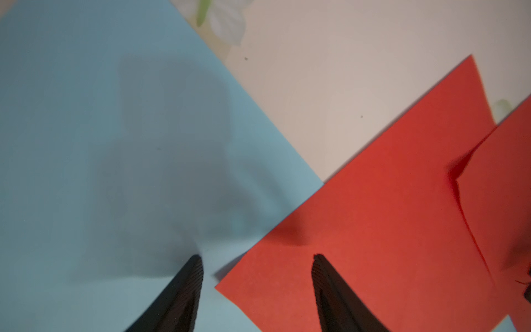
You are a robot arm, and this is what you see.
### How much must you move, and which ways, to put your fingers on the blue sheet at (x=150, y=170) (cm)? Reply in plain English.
To touch the blue sheet at (x=150, y=170), the robot must shift its gripper 5.1cm to the left, 4.5cm up and 1.4cm forward.

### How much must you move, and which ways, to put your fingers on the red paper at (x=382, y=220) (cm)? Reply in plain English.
To touch the red paper at (x=382, y=220), the robot must shift its gripper 7.6cm to the right, 0.5cm up and 2.5cm forward.

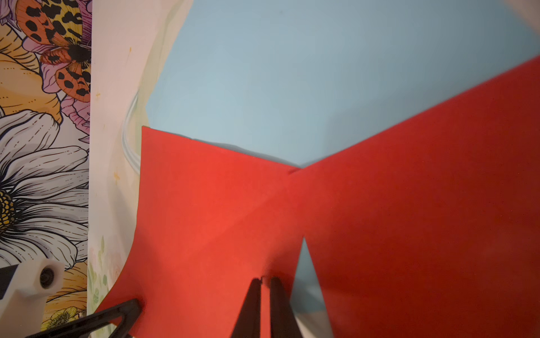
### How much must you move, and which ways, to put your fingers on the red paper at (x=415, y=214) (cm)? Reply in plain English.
To touch the red paper at (x=415, y=214), the robot must shift its gripper 5.0cm to the right, 4.9cm up and 1.1cm back.

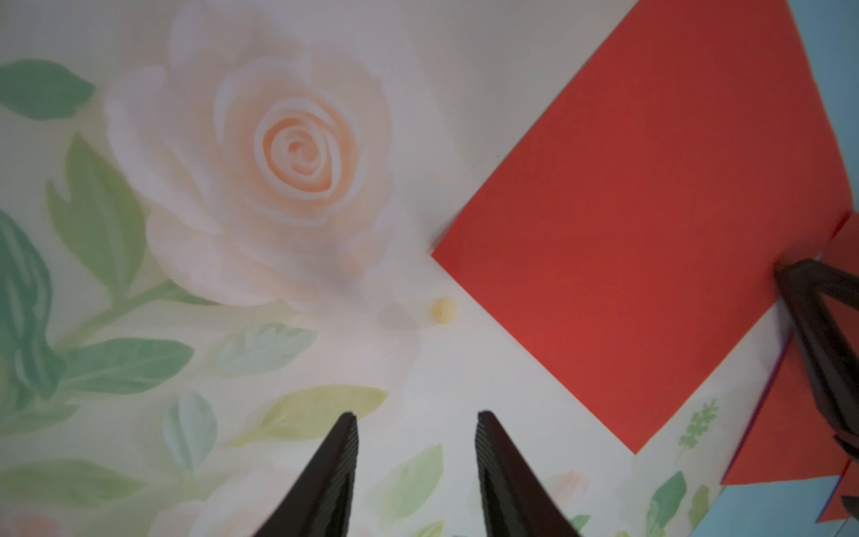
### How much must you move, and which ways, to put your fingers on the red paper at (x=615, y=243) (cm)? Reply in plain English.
To touch the red paper at (x=615, y=243), the robot must shift its gripper 9.4cm to the right, 2.9cm up and 7.0cm forward.

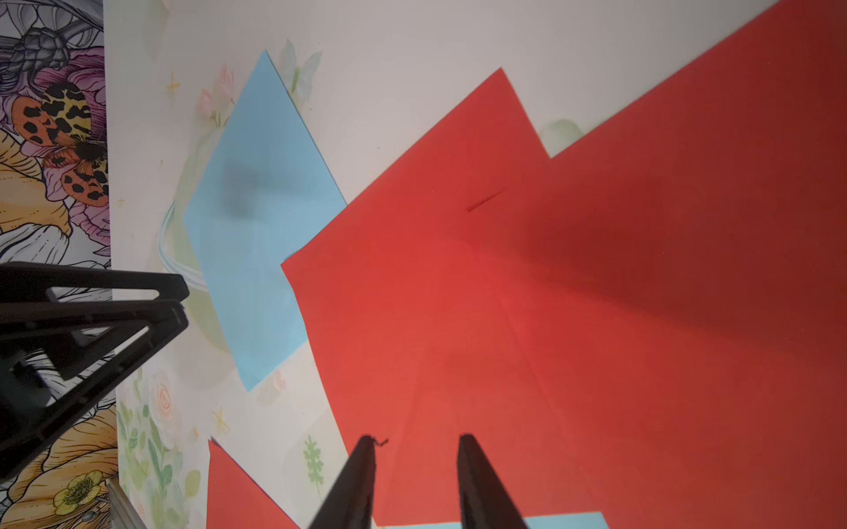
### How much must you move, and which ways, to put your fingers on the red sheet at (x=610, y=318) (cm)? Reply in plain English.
To touch the red sheet at (x=610, y=318), the robot must shift its gripper 8.5cm to the right, 1.4cm up and 4.7cm forward.

